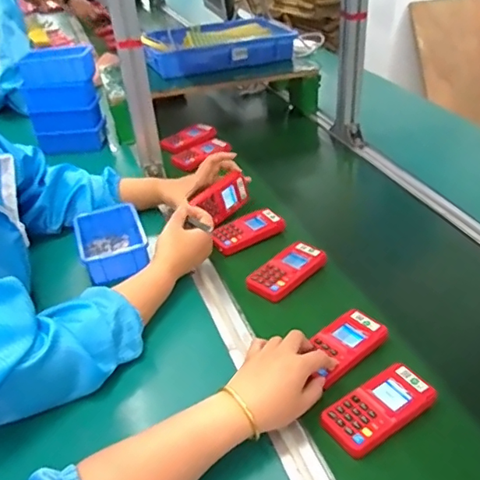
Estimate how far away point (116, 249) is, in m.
0.81
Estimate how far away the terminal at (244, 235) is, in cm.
88.6
